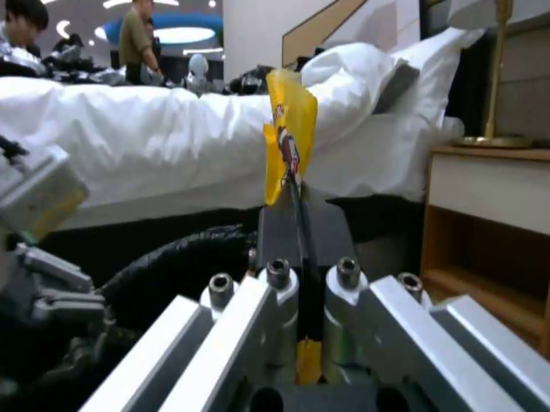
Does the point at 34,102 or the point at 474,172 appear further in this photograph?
the point at 474,172

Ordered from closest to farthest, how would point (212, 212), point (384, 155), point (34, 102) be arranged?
point (34, 102) → point (212, 212) → point (384, 155)

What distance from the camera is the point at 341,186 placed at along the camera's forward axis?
2.781 ft

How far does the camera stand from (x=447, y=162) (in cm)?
91.0

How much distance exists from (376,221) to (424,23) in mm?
743

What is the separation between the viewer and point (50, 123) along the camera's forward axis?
0.549m

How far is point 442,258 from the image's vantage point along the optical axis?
1.067 meters

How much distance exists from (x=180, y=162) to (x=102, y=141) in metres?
0.158

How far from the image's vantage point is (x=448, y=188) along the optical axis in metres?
0.913

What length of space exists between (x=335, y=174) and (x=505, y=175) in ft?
1.522

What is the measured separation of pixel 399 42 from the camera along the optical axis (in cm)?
129.9

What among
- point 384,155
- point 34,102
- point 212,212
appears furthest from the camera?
point 384,155

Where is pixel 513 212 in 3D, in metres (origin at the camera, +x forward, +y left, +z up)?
(0.752, -0.653, -0.012)

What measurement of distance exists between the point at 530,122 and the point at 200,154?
1.082 metres

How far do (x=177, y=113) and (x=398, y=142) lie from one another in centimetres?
69.4

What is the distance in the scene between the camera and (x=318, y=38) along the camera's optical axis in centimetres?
191.1

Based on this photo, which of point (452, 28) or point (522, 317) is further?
point (452, 28)

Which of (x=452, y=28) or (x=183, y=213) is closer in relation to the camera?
(x=183, y=213)

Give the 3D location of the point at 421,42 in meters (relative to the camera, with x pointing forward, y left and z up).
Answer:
(1.199, -0.637, 0.536)

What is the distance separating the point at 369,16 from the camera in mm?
1462

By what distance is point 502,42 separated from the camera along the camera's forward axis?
87.5 centimetres

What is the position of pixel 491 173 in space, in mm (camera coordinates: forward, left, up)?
(794, -626, 71)

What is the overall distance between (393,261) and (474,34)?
2.275ft
